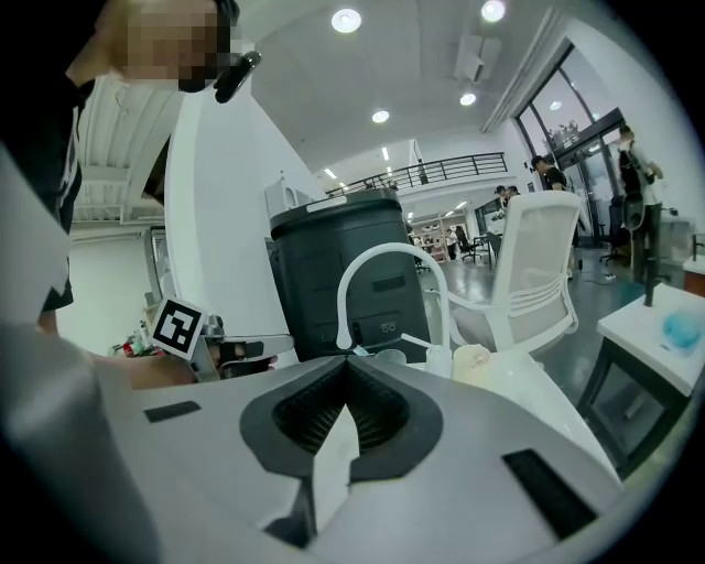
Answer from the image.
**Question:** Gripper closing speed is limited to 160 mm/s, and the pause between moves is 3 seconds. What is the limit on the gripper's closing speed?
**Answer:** 160 mm/s

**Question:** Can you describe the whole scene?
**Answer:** A gripper is in the foreground of a bright, white-walled indoor space, with a large dark bin and a curved white tube in front of it. An office chair stands to the right, and several people are in the background near tall windows. A railing runs along an upper level, and round lights are set in the ceiling.

**Question:** Would you say the arched faucet seen at (x=342, y=292) sits under 0.1 m away from the camera?
**Answer:** Nope.

**Question:** Would you say the spot seen at (x=441, y=358) sits under 0.2 m away from the camera?
**Answer:** Nope.

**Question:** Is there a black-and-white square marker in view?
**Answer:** Yes, there is a black-and-white square marker on the left.

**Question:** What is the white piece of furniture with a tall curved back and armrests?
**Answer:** An office chair

